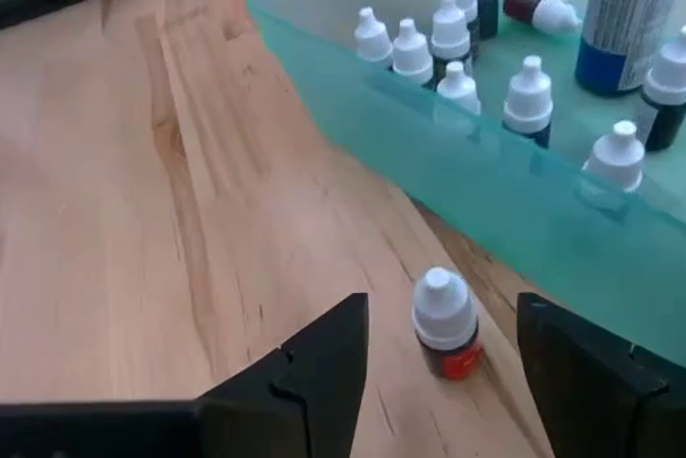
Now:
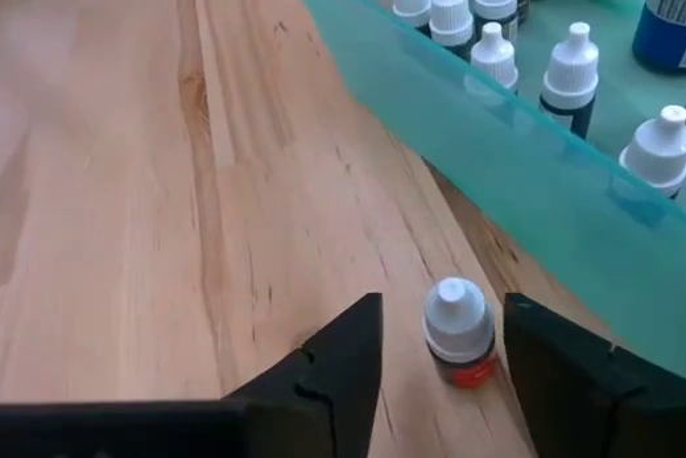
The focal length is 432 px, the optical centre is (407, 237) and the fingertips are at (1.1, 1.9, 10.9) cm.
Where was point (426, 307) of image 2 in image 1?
[414, 300]
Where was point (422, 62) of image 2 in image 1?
[392, 98]
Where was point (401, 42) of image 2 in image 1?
[370, 82]
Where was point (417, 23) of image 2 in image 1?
[382, 63]
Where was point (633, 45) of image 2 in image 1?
[576, 74]
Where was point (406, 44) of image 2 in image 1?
[375, 83]
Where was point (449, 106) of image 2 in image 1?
[420, 136]
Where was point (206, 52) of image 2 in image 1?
[177, 97]
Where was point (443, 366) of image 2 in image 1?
[433, 356]
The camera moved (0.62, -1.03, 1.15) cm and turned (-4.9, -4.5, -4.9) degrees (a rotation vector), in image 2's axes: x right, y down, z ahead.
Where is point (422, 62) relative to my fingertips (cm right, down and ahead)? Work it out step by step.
Match in image 1: (392, 98)
Lens distortion: small
Without the rotation = (392, 98) rotated by (4.9, 4.5, 4.9) degrees = (440, 56)
Parallax in x = 440 - 422 = 18 px
Pixels from centre = 440 - 407 = 33 px
Depth = (focal length · move right - pixels from centre · move ahead) / parallax = (432 · 0.62 - 33 · 1.15) / 18 = (267.84 - 37.95) / 18 = 229.89 / 18 = 12.8 cm
Right of the camera = (x - centre x) · depth / focal length = (422 - 407) · 12.8 / 432 = 0.4 cm
Down from the camera = (y - centre y) · depth / focal length = (62 - 237) · 12.8 / 432 = -5.2 cm
Offset = (right, down, depth) - fingertips = (0.4, -5.2, 12.8) - (1.1, 1.9, 10.9) = (-0.7, -7.1, 1.9) cm
Would closing now pinch that exact spot? no
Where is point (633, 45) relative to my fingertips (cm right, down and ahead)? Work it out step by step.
Match in image 1: (576, 74)
Lens distortion: small
Without the rotation = (576, 74) rotated by (4.9, 4.5, 4.9) degrees = (640, 41)
Parallax in x = 640 - 633 = 7 px, too small to triangulate
Depth by eye ≈ 18.7 cm
Right of the camera = (x - centre x) · depth / focal length = (633 - 407) · 18.7 / 432 = 9.8 cm
Down from the camera = (y - centre y) · depth / focal length = (45 - 237) · 18.7 / 432 = -8.3 cm
Offset = (right, down, depth) - fingertips = (9.8, -8.3, 18.7) - (1.1, 1.9, 10.9) = (8.7, -10.2, 7.8) cm
Would closing now pinch that exact spot? no
